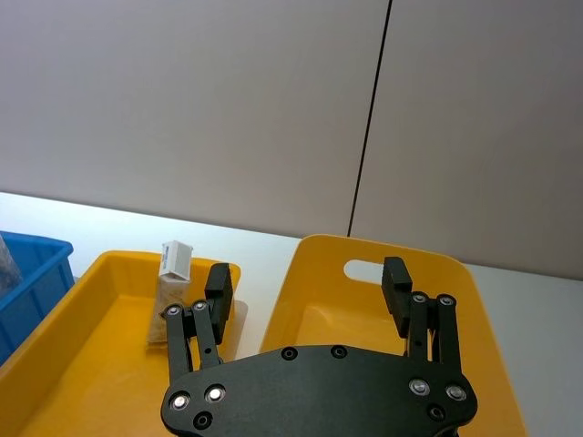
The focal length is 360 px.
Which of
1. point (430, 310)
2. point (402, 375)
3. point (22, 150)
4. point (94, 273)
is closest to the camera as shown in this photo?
point (402, 375)

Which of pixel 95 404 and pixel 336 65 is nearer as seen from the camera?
pixel 95 404

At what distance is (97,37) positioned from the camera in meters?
0.50

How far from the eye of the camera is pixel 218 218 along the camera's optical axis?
653 millimetres

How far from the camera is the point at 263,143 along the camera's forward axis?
56.7 centimetres

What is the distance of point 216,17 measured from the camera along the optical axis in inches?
18.68

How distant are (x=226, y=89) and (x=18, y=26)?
305 millimetres

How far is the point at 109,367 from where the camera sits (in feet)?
1.28

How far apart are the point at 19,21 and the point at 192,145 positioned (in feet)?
0.94

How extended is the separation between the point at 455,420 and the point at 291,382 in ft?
0.15

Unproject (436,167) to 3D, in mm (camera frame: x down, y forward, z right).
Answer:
(-75, 536, 216)

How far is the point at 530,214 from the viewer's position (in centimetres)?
54.5

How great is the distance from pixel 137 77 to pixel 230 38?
15.7 cm

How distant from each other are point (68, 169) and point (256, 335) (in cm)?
46.3

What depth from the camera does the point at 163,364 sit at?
400mm

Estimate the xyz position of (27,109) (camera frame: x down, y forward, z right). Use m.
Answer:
(-0.177, 0.578, -0.433)

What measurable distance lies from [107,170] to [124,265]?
0.25 metres

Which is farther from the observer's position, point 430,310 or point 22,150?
point 22,150

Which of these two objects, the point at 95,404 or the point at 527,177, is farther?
the point at 527,177

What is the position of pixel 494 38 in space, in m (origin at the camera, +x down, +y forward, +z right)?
(-0.216, 0.426, 0.242)

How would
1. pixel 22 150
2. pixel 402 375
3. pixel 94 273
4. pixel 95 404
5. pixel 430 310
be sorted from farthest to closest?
1. pixel 22 150
2. pixel 94 273
3. pixel 95 404
4. pixel 430 310
5. pixel 402 375

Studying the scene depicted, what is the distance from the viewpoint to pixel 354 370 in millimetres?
112

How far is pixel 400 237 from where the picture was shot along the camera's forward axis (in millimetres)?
619
